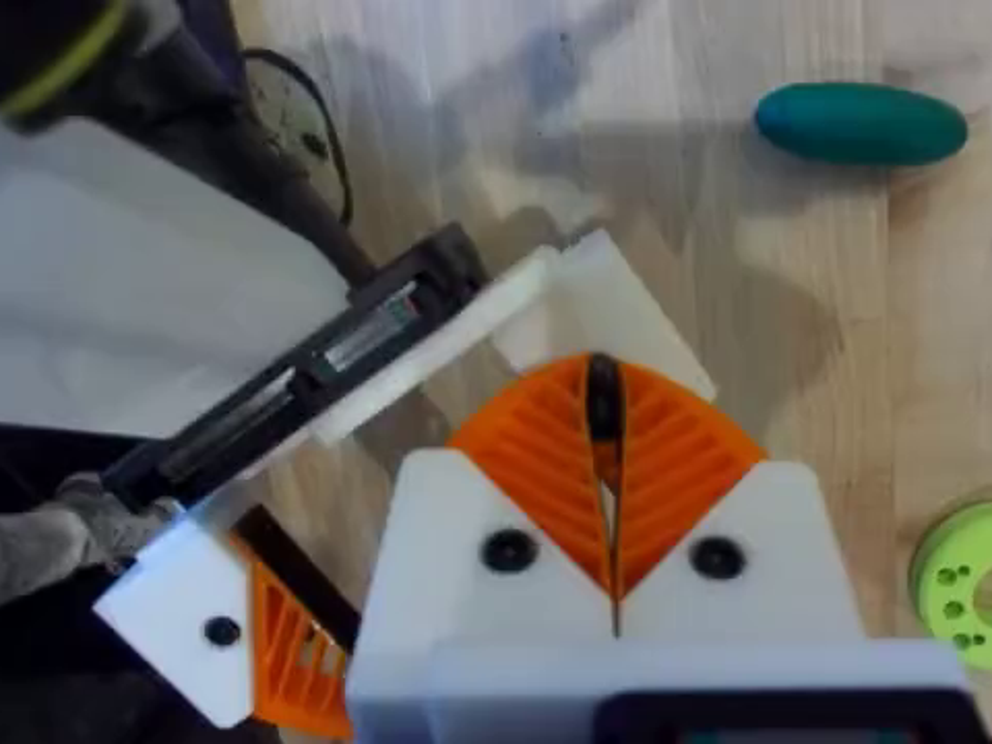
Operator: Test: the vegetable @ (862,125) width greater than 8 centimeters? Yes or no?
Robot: No.
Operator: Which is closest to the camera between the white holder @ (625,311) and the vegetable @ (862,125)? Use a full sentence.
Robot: Of the white holder @ (625,311) and the vegetable @ (862,125), the one in front from the camera's view is the white holder.
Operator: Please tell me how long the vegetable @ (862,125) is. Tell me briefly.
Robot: The longest side of the vegetable @ (862,125) is approximately 8.9 centimeters.
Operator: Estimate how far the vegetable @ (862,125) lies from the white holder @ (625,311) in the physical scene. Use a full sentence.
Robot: Going straight from the white holder @ (625,311) to the vegetable @ (862,125) covers 18.0 centimeters.
